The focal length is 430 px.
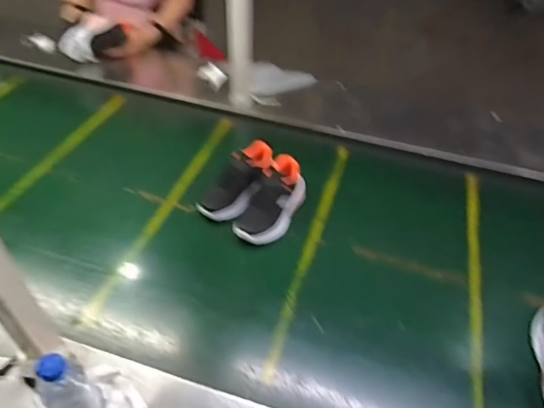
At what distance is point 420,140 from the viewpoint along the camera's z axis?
144.7cm

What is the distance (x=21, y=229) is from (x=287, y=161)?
1.928ft

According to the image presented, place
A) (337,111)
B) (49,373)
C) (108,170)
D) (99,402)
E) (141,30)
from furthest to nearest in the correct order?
(141,30), (337,111), (108,170), (99,402), (49,373)

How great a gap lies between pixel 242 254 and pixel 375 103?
91.0cm

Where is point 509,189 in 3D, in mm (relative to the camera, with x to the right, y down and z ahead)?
(646, -40, 1164)

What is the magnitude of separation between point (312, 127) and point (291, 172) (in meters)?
0.270

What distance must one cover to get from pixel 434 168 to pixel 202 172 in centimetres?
59.6

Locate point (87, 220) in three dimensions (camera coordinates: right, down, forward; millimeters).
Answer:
(-420, 39, 984)

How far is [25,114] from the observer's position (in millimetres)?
1390

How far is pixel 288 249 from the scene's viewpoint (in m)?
0.922

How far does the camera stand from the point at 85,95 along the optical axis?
1.393 meters

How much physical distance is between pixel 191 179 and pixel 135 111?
40.5 centimetres

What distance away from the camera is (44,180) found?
3.370ft

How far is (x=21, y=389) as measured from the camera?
62.8 cm

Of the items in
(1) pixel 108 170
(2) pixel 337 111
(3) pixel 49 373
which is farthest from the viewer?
(2) pixel 337 111

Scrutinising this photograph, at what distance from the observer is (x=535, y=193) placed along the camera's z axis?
44.65 inches

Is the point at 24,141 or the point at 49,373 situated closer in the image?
the point at 49,373

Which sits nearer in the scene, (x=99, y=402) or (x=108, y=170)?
(x=99, y=402)

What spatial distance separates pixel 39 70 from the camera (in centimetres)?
136.0

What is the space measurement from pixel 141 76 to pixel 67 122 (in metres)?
0.294

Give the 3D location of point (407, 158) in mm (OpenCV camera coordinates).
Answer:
(359, -121, 1135)

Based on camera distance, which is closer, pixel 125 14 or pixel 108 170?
pixel 108 170

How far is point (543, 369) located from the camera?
2.373 ft
